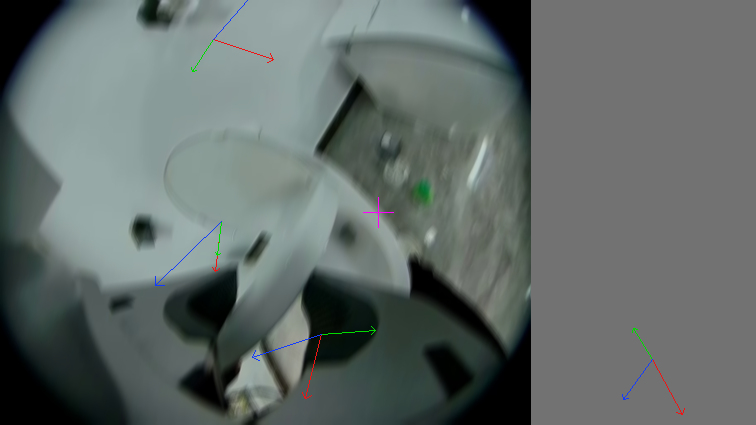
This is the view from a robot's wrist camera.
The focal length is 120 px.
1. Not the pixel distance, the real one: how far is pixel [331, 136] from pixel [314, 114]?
About 21.2 cm.
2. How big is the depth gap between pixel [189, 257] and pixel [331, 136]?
About 38.2 cm further away.
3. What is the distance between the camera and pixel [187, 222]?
Around 77.9 cm.
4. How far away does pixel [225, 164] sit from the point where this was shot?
Approximately 30.8 cm.
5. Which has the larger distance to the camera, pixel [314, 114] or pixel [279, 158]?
Pixel [314, 114] is deeper.
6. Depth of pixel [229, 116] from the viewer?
Close to 45.2 cm.
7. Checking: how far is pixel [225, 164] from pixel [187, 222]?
I get 67.1 cm.
